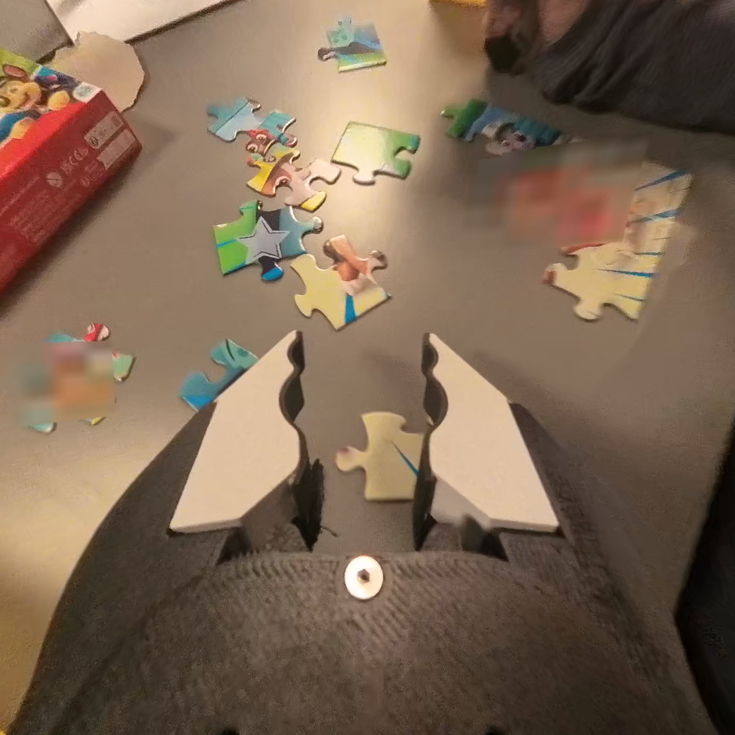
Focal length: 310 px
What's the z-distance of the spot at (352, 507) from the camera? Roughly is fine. Roughly 0.16 m.
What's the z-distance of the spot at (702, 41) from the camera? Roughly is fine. Roughly 0.20 m.
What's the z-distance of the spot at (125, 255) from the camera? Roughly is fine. Roughly 0.21 m.
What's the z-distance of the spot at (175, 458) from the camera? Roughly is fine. Roughly 0.07 m.
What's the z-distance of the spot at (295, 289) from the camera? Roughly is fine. Roughly 0.20 m.
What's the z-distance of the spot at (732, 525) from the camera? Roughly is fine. Roughly 0.16 m.
